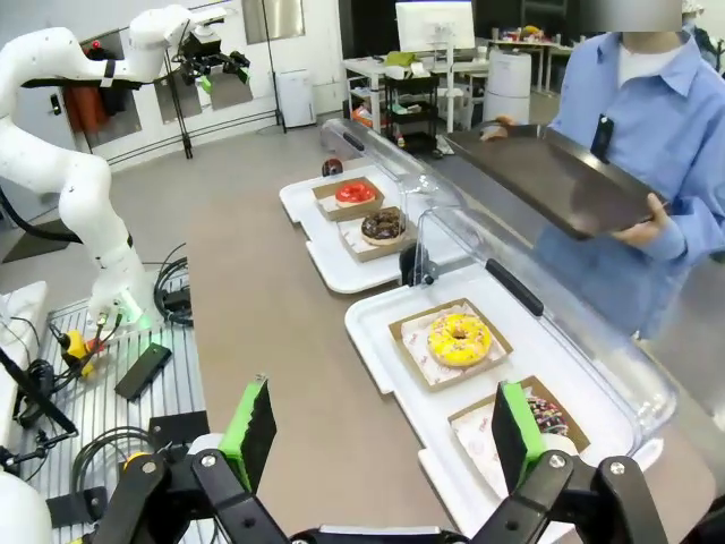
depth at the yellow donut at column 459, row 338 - 60 cm
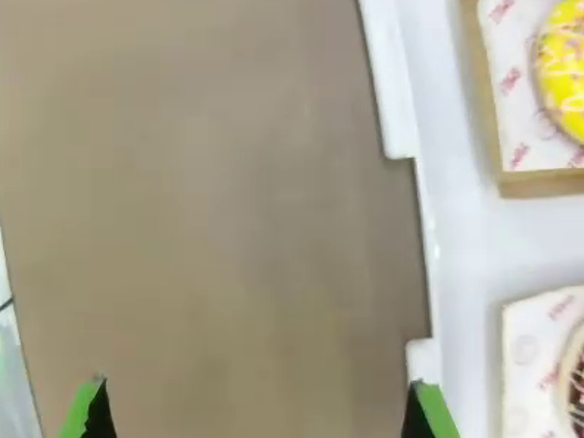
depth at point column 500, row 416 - 29 cm
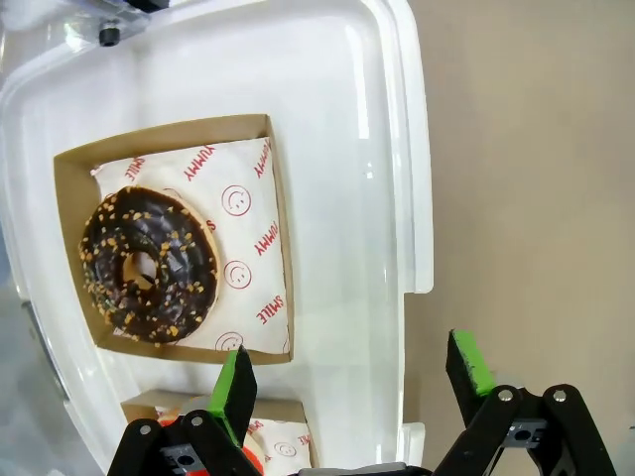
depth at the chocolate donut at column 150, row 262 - 20 cm
